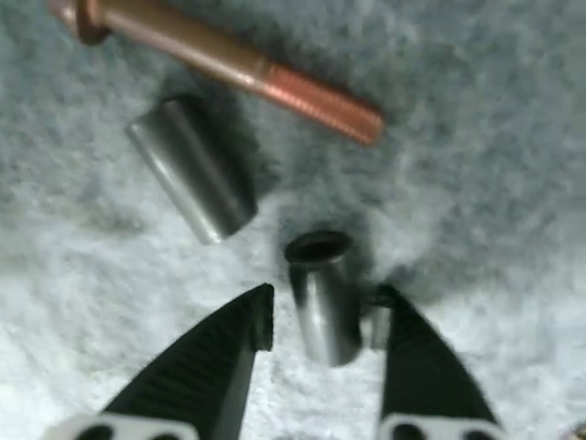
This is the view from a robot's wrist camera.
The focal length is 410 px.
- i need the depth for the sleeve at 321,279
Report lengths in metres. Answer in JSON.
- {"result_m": 0.091}
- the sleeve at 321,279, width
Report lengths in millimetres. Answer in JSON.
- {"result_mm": 15}
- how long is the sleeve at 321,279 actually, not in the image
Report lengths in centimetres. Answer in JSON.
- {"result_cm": 3.3}
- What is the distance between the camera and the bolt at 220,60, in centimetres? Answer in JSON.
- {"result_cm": 7.6}
